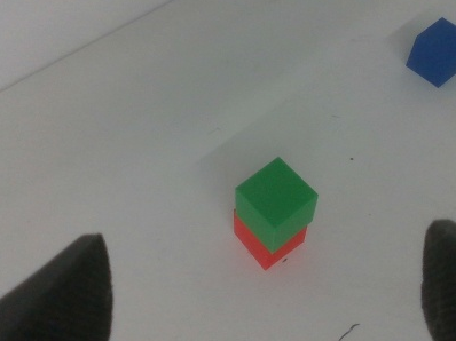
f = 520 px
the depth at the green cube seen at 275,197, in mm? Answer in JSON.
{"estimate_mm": 424}
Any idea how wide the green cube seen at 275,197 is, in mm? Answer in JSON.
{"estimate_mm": 63}
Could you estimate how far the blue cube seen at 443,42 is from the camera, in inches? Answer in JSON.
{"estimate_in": 24}
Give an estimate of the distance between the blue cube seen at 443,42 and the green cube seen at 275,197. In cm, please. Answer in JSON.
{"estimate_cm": 33}
